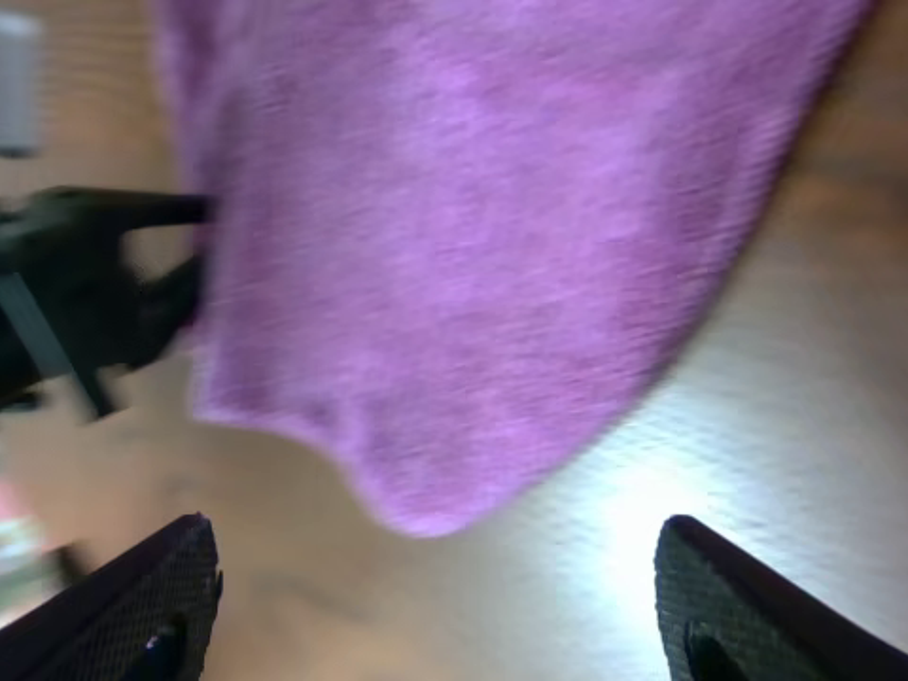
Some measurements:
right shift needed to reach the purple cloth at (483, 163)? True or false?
true
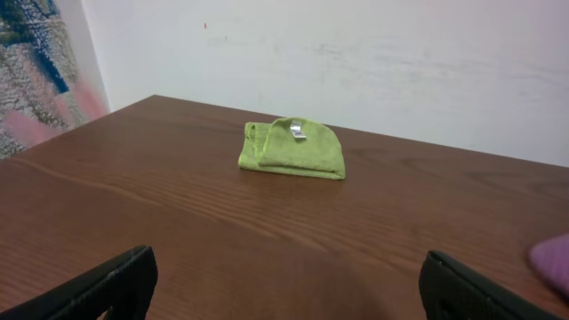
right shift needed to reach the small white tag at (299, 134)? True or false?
true
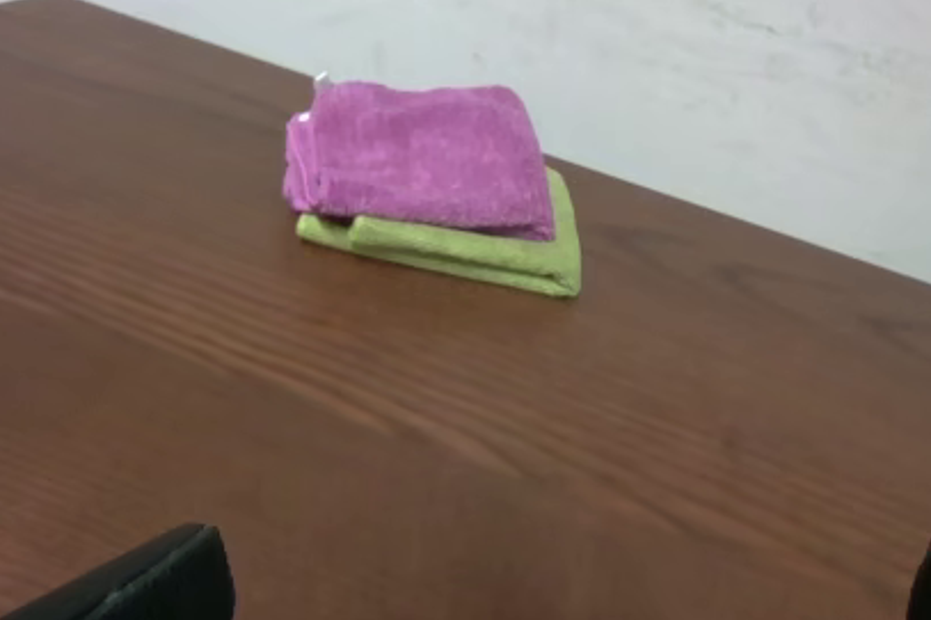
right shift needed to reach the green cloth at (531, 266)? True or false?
false
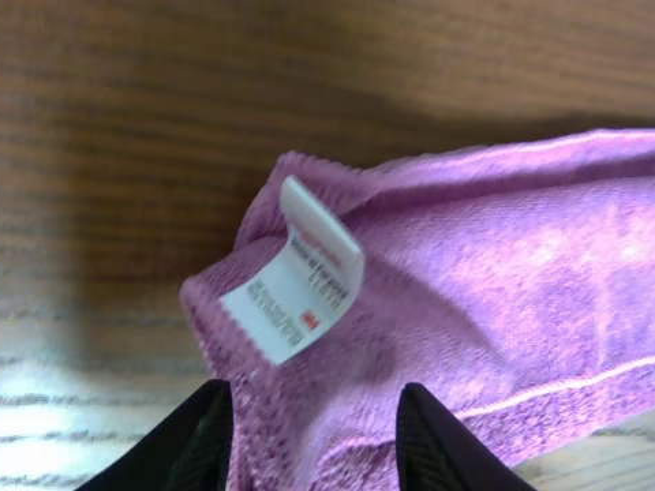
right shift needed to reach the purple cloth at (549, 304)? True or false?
true
